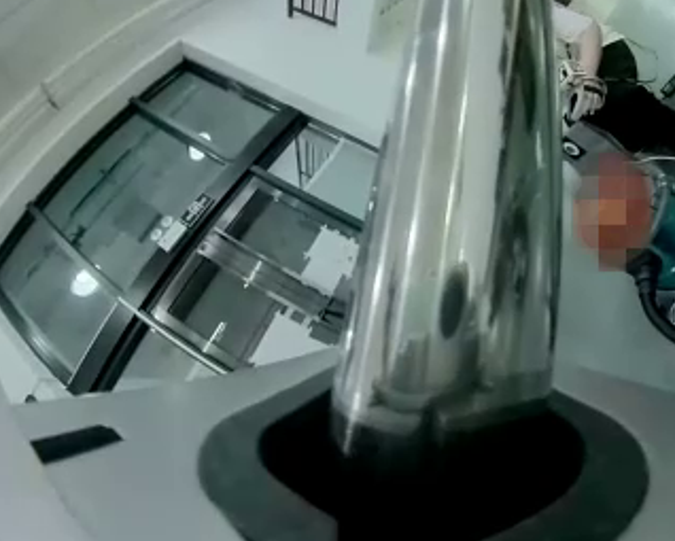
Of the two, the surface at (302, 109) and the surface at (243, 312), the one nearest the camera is the surface at (243, 312).
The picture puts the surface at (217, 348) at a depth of 2.78 m.
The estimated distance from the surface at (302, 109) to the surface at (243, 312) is 2.29 m.
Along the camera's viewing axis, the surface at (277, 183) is 3.20 m out.
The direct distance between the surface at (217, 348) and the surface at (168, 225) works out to 1.18 m.
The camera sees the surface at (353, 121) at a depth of 3.24 m.
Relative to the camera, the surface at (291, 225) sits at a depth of 3.14 m.
